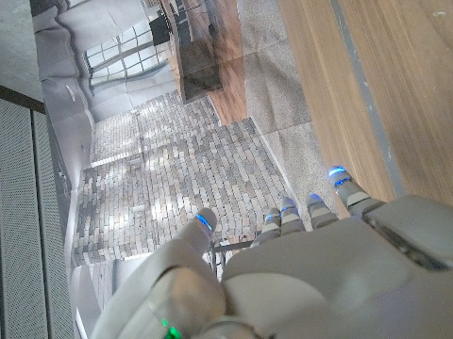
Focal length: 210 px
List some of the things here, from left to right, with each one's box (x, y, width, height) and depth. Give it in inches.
1. grey perforated panel: [34, 112, 40, 226], 48.9 in
2. window: [85, 21, 82, 69], 26.0 in

